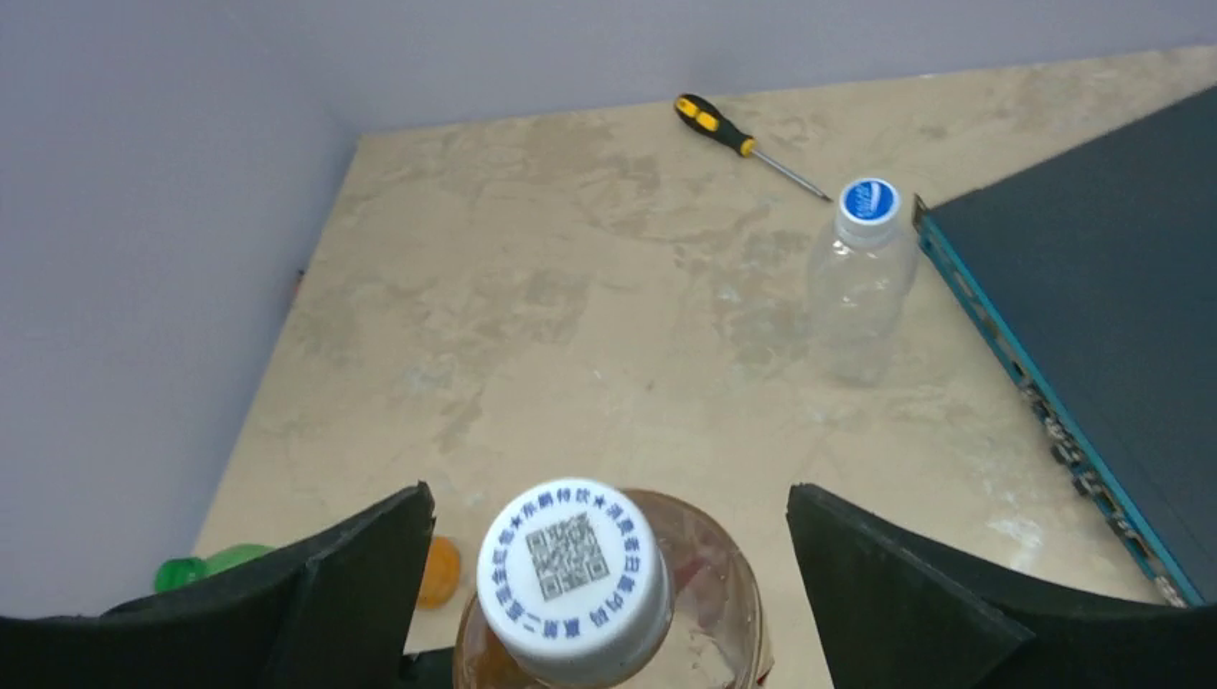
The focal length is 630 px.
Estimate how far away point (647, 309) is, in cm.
58.8
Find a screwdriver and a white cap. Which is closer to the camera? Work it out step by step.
Screwdriver: pixel (699, 114), depth ≈ 62.5 cm
White cap: pixel (571, 573), depth ≈ 9.8 cm
Compare the depths: 9.8 < 62.5
Closer to the camera: white cap
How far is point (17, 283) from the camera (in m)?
0.536
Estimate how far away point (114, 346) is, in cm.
60.4
